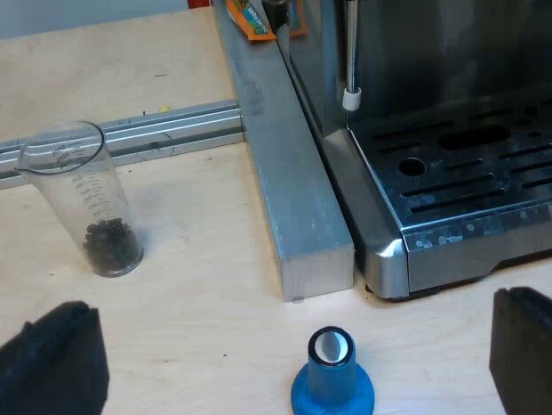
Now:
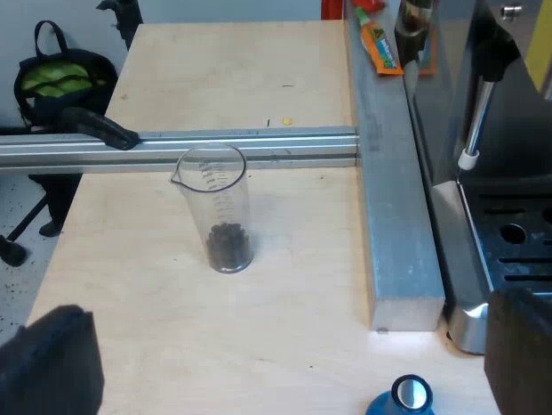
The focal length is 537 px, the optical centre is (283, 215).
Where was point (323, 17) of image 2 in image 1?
[190, 6]
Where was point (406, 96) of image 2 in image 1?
[283, 59]
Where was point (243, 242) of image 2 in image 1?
[126, 236]
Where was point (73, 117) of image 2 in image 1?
out of view
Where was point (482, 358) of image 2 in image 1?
[406, 302]
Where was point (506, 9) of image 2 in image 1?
out of view
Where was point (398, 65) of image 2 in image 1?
[269, 30]
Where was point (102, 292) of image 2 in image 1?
out of view
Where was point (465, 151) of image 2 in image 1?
[346, 90]
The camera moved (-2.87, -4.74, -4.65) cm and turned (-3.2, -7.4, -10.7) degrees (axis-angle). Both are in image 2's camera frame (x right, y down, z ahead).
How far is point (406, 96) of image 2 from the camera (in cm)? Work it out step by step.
In image 1: (283, 59)
Lens distortion: small
With the camera's turn undone = (283, 59) rotated by (3.2, 7.4, 10.7) degrees = (386, 33)
Disparity in y = 33 - 96 = -63 px
Pixels from centre = 33 - 215 = -182 px
Depth = (focal length · move down - pixels from centre · move ahead) / disparity = (537 · (-4.74) - (-182) · (-4.65)) / (-63) = (-2545.38 - 846.3) / (-63) = -3391.68 / (-63) = 53.8 cm
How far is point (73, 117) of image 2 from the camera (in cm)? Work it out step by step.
In image 1: out of view, so can't triangulate
Depth by eye ≈ 54.5 cm
